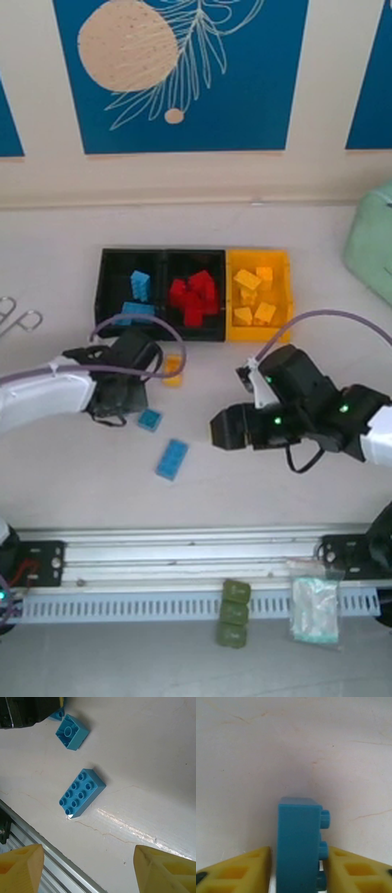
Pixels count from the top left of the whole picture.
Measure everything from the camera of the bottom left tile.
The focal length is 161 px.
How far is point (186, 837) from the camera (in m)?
0.151
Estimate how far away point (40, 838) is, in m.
0.295
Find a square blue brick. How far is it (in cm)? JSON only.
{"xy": [72, 731], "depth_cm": 20.2}
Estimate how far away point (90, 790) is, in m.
0.193
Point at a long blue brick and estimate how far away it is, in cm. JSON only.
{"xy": [81, 793], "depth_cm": 19.6}
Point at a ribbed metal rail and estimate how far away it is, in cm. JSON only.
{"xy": [18, 823], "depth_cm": 33.9}
